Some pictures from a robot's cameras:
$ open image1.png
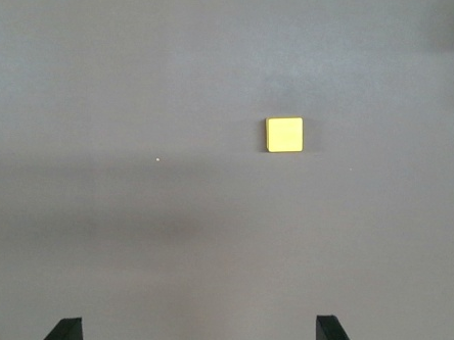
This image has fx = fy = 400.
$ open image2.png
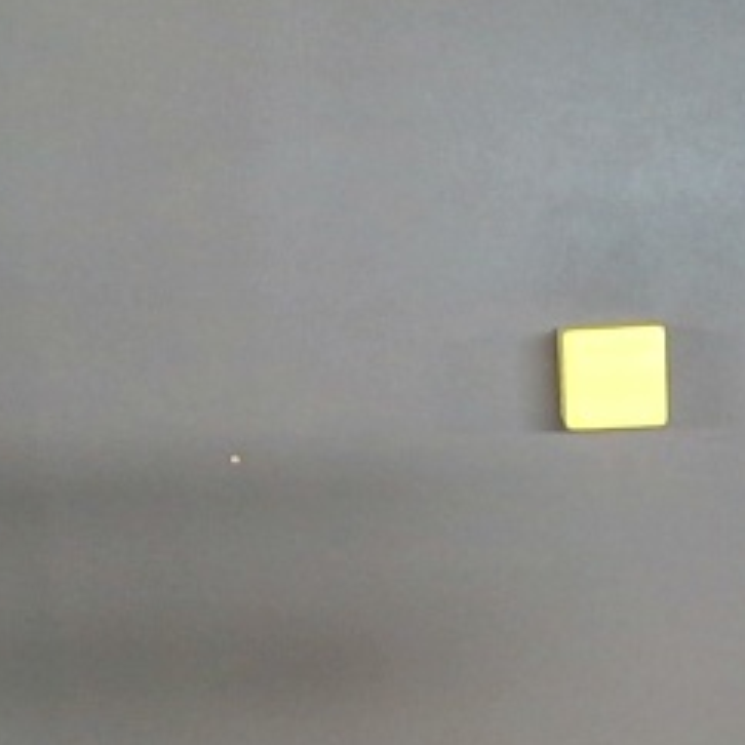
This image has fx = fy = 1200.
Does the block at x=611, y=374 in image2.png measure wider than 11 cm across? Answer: no
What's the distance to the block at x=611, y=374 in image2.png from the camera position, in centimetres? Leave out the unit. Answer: 58.4
